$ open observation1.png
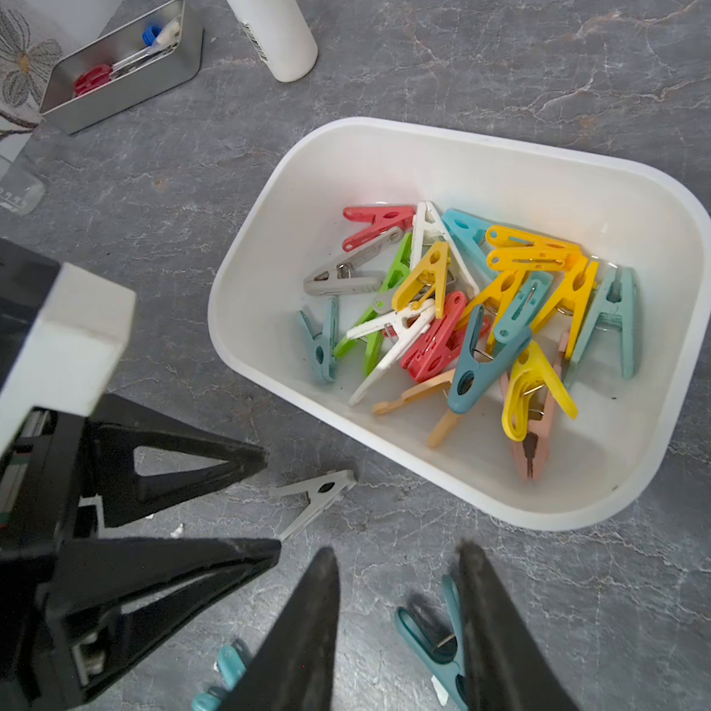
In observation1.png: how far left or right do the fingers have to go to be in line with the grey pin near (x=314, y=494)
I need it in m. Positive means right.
-0.049
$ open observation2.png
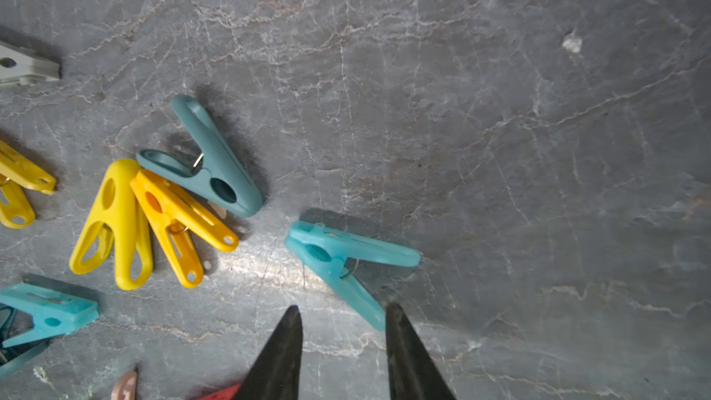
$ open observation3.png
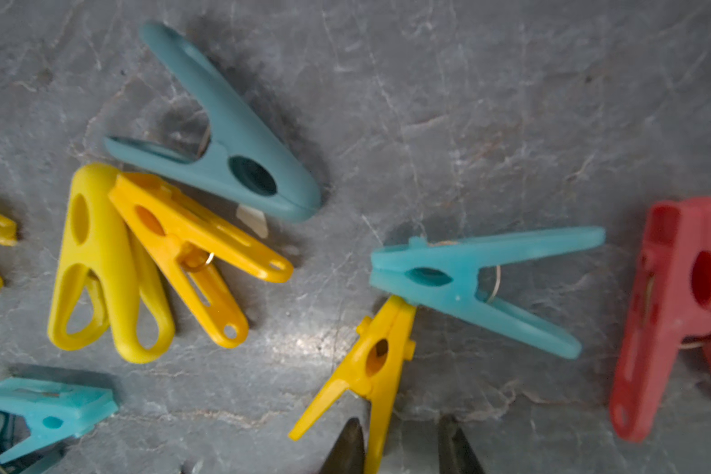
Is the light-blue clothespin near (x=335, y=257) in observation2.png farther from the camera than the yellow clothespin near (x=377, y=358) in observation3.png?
Yes
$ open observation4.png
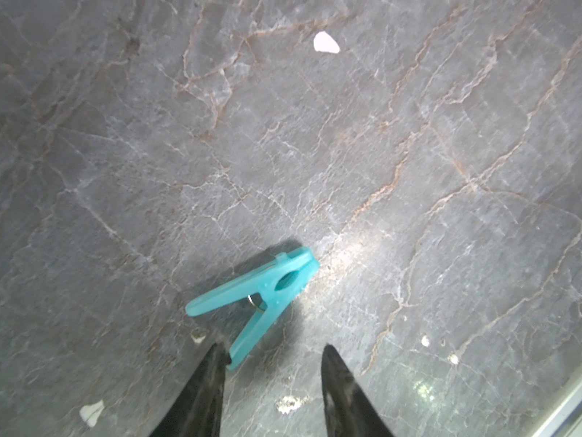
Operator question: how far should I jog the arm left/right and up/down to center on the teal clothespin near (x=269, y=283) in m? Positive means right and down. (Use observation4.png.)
+0.000, -0.020
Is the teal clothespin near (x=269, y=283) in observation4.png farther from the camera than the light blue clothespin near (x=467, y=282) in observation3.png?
Yes
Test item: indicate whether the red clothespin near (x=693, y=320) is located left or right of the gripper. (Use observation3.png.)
right
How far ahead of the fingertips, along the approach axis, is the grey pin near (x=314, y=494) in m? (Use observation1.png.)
0.124
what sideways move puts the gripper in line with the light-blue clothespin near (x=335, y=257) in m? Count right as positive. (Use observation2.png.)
-0.002
